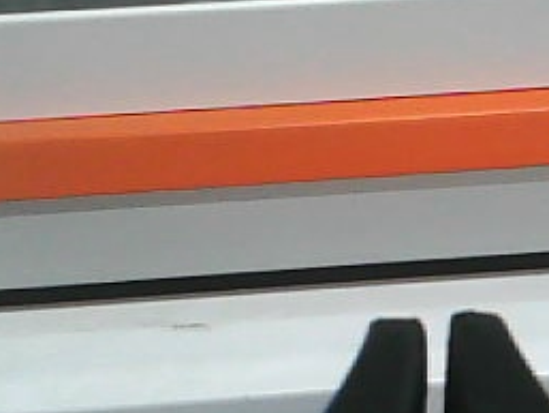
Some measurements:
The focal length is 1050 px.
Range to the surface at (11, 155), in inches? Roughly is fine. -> 15 in.
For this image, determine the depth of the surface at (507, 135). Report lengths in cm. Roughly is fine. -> I'd estimate 36 cm.
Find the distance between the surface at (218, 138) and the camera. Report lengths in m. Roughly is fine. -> Close to 0.37 m.
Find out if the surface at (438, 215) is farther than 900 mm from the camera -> No.
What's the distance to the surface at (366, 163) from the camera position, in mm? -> The depth is 369 mm.
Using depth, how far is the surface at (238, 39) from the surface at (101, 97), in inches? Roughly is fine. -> That's roughly 2 in.
